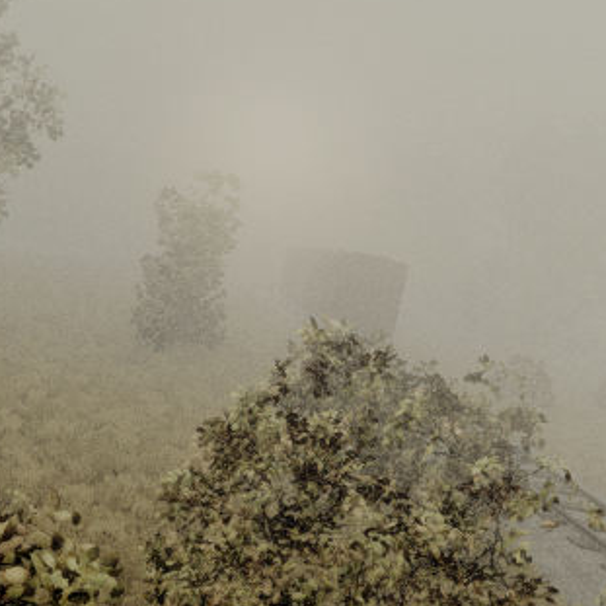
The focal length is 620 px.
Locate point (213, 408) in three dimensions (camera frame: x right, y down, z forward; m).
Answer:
(-2.70, 3.07, 18.11)

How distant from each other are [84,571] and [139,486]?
8.45m

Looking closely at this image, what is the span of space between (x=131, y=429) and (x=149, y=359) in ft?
21.9

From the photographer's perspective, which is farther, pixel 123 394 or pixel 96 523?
pixel 123 394

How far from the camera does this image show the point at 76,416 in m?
14.9

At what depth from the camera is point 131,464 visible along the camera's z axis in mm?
12090

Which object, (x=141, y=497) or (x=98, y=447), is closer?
(x=141, y=497)

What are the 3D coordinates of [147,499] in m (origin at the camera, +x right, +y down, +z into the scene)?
(-2.86, 3.58, 11.07)

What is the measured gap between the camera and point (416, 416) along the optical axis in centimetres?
602

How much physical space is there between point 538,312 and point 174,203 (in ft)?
89.1

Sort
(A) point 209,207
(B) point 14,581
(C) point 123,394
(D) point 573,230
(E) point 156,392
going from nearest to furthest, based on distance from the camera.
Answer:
(B) point 14,581 → (C) point 123,394 → (E) point 156,392 → (A) point 209,207 → (D) point 573,230

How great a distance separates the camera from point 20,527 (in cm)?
392

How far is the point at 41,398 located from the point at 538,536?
11204 millimetres

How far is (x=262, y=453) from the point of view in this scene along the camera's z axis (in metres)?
5.81

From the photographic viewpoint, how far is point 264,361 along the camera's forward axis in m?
26.1

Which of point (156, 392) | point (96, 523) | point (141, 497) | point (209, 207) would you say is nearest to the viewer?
point (96, 523)

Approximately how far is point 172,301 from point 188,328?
2657 mm

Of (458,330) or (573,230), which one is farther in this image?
(458,330)
